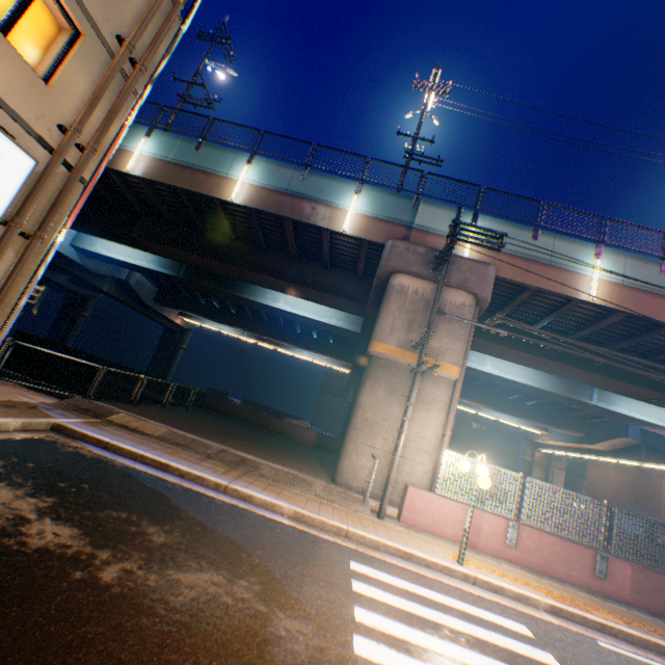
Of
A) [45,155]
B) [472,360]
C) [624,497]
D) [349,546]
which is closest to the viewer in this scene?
[349,546]

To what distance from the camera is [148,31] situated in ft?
29.7

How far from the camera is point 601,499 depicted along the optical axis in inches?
1357

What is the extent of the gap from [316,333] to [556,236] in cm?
2229

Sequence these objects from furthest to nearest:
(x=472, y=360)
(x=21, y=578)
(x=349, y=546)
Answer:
(x=472, y=360) → (x=349, y=546) → (x=21, y=578)

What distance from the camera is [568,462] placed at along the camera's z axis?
178ft

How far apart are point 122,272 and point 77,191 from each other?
24258 mm

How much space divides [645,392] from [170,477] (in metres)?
20.3

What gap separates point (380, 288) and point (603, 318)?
9438mm

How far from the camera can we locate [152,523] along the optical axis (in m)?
5.00

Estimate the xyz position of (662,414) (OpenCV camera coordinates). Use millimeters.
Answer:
(20092, 4968, 20250)

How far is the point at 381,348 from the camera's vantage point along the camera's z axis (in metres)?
11.8

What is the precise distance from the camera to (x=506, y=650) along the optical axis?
186 inches

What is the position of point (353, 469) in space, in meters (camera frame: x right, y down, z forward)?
(0.69, 4.45, 10.84)

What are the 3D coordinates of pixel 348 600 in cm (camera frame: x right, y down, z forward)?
(23, 377, 468)

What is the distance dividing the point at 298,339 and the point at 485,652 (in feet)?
97.1

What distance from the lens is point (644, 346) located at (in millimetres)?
15117

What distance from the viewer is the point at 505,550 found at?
885 centimetres

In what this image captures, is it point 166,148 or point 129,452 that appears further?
point 166,148

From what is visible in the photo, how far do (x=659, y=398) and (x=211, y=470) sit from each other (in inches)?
799

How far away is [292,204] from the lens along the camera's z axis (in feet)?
46.7

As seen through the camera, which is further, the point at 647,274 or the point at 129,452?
the point at 647,274

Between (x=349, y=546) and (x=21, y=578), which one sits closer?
(x=21, y=578)
